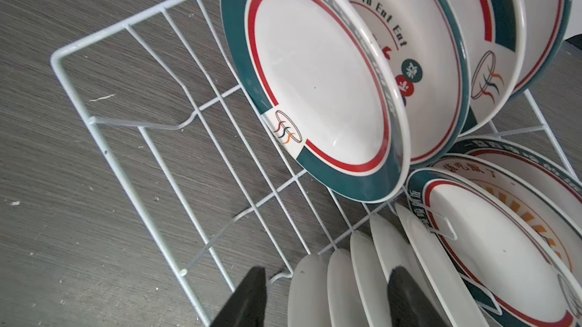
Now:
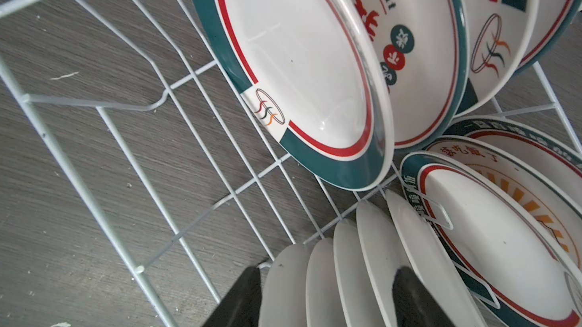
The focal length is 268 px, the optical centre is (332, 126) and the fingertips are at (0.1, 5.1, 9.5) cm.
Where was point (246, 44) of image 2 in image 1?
[269, 70]
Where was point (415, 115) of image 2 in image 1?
[424, 135]
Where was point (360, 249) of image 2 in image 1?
[377, 257]
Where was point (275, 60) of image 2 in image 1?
[294, 85]
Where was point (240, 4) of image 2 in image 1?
[269, 39]
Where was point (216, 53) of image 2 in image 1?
[241, 77]
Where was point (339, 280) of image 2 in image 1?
[359, 285]
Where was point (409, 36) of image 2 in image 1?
[418, 68]
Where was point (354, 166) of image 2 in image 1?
[374, 179]
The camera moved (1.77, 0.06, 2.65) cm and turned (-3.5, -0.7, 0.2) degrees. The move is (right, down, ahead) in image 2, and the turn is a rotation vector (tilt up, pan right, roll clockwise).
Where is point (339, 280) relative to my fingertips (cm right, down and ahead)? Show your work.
Match in image 1: (359, 285)
Lens distortion: small
Corrected for the turn = (359, 285) rotated by (3.5, 0.7, -0.2) degrees = (362, 264)
Disparity in x = 362 - 339 = 23 px
Pixels from centre = 362 - 332 = 30 px
Depth = (focal length * move right - pixels from centre * move ahead) / disparity = (268 * 1.77 - 30 * 2.65) / 23 = (474.36 - 79.5) / 23 = 394.86 / 23 = 17.2 cm
Right of the camera: about 0.4 cm
Down from the camera: about 9.2 cm
Offset = (right, down, depth) - fingertips = (0.4, 9.2, 17.2) - (0.1, 5.1, 9.5) = (0.3, 4.1, 7.7) cm
If I closed now, would that point be between the fingertips? no
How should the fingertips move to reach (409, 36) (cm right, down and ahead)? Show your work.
Match in image 1: (418, 68)
Lens distortion: small
Corrected for the turn = (418, 68) rotated by (3.5, 0.7, -0.2) degrees = (423, 50)
Disparity in x = 423 - 409 = 14 px
Pixels from centre = 423 - 332 = 91 px
Depth = (focal length * move right - pixels from centre * move ahead) / disparity = (268 * 1.77 - 91 * 2.65) / 14 = (474.36 - 241.15) / 14 = 233.21 / 14 = 16.7 cm
Right of the camera: about 4.8 cm
Down from the camera: about -5.2 cm
Offset = (right, down, depth) - fingertips = (4.8, -5.2, 16.7) - (0.1, 5.1, 9.5) = (4.7, -10.3, 7.2) cm
If I closed now, would that point be between the fingertips? no
